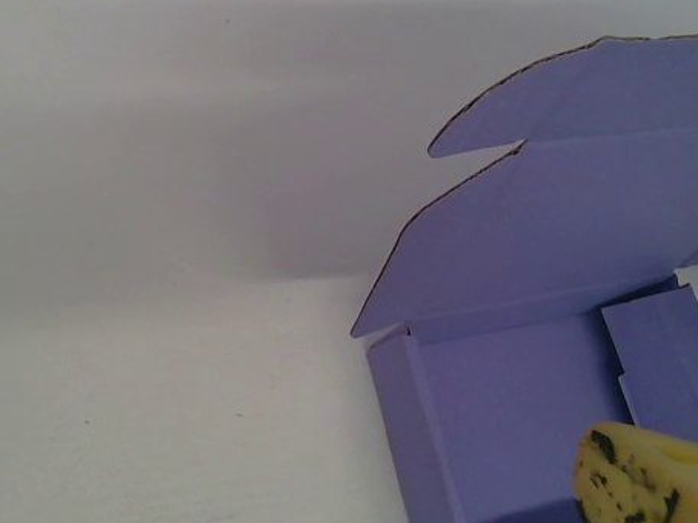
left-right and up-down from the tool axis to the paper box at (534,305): 0.119 metres to the right and 0.079 metres down.
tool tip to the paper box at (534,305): 0.219 metres.
